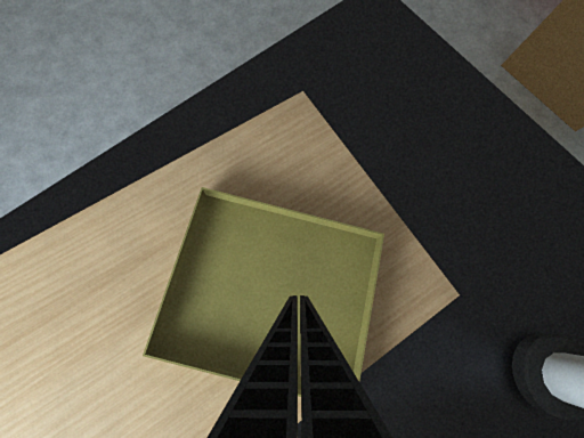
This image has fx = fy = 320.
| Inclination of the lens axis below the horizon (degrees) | 74 |
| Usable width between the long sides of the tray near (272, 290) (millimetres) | 193 |
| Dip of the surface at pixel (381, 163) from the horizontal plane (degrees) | 0 |
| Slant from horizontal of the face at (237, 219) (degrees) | 0 |
